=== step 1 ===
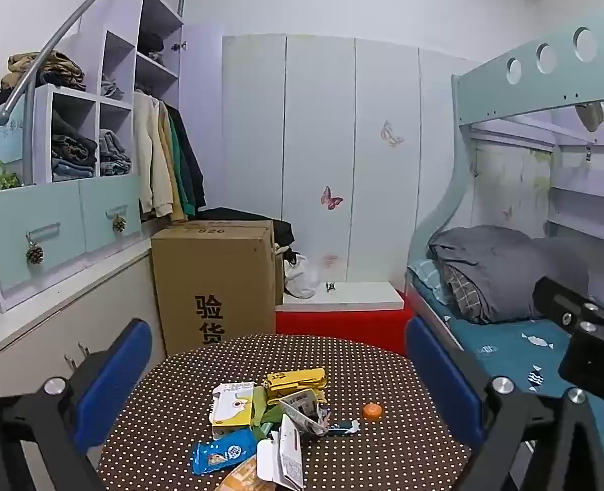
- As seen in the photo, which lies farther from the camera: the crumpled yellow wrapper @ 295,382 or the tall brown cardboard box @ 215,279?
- The tall brown cardboard box
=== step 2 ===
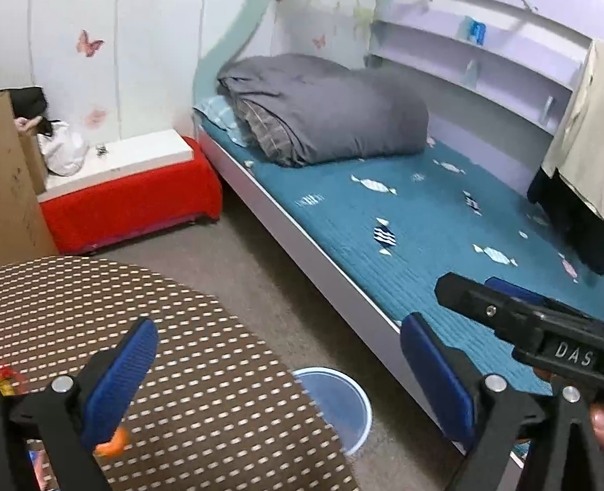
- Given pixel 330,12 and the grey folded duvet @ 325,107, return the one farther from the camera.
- Pixel 330,12
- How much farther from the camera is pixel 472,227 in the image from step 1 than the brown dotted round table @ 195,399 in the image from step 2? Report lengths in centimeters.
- 147.4cm
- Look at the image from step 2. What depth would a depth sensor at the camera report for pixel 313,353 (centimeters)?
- 104.2cm
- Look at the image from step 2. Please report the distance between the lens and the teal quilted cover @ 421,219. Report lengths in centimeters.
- 98.4cm
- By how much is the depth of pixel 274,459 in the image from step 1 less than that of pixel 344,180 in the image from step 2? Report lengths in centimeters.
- 81.2cm
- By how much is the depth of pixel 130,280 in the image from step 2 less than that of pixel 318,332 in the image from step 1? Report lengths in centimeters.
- 125.9cm
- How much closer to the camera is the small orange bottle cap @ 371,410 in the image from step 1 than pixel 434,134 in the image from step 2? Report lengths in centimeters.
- 122.5cm
